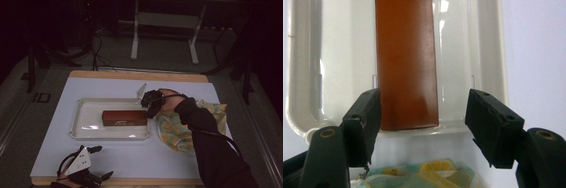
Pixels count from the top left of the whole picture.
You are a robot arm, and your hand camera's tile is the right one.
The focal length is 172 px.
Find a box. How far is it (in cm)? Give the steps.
Position in the image: (405, 59)
Edges: (378, 65), (435, 62)
Size in pixels = √((435 - 378)² + (65 - 62)²) = 57 px
Actual size ≈ 4.7 cm
Distance = focal length × actual size / size in pixels = 172 × 4.7 / 57 = 14.2 cm
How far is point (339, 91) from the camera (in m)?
0.178
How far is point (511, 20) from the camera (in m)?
0.228
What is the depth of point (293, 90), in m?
0.140
